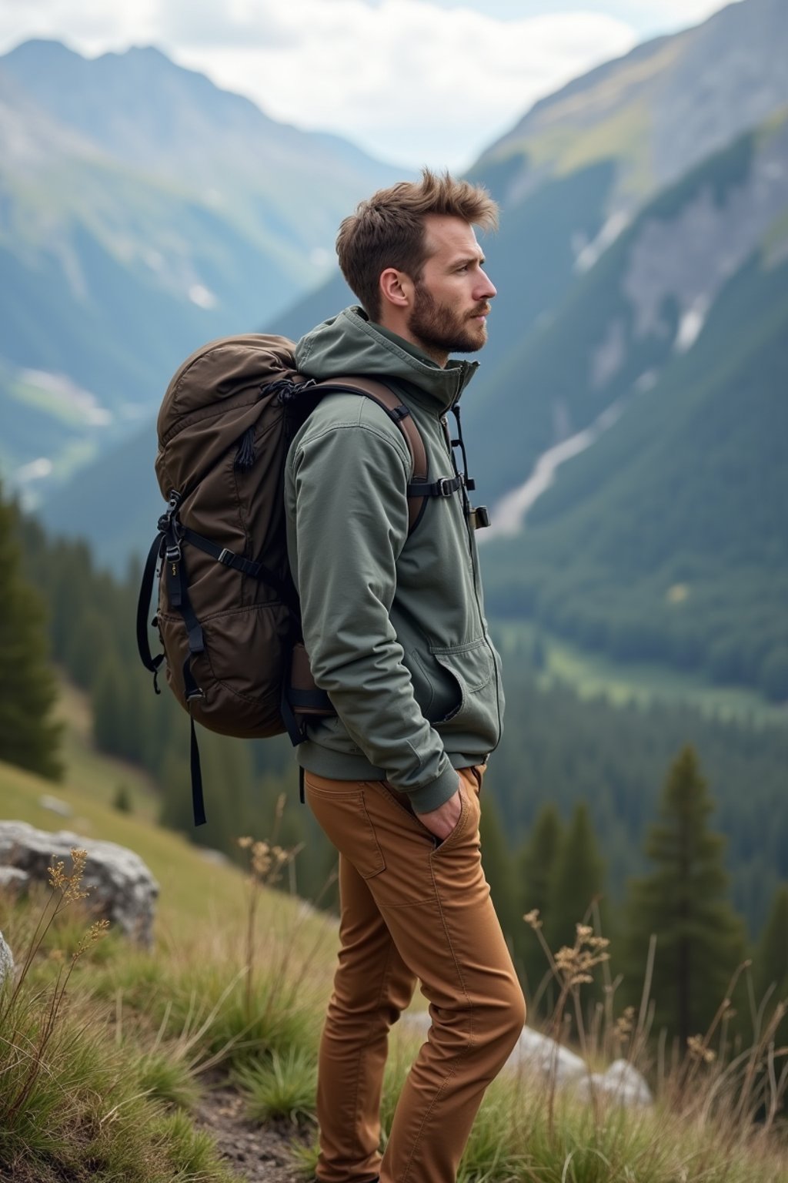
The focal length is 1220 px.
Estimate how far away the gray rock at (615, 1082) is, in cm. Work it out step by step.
Endpoints: (579, 1080), (651, 1100)
Physical size ~ 35.8 cm
Size in pixels = sqrt((651 - 579)**2 + (1100 - 1080)**2) = 75 px
Distance = focal length * physical size / size in pixels = 1220 * 35.8 / 75 = 582.3 cm
